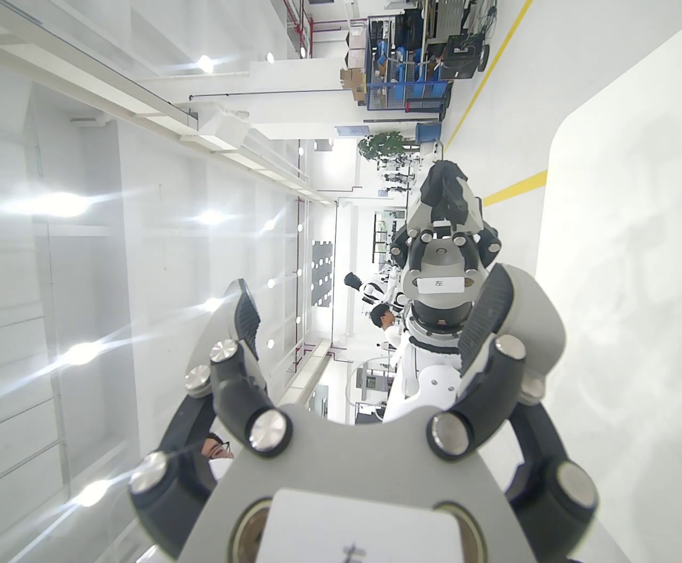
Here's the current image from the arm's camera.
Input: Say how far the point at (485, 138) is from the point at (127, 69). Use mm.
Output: Estimated: 5781 millimeters.
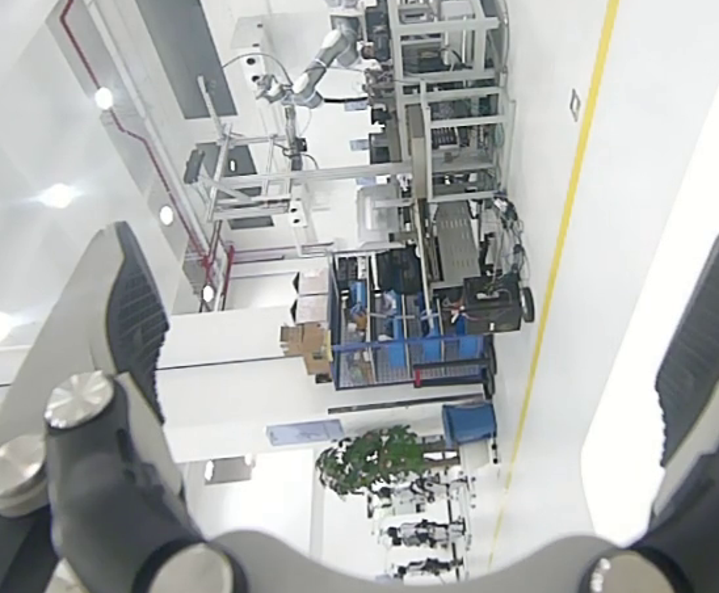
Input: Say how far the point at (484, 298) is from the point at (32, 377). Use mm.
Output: Estimated: 4326 millimeters.
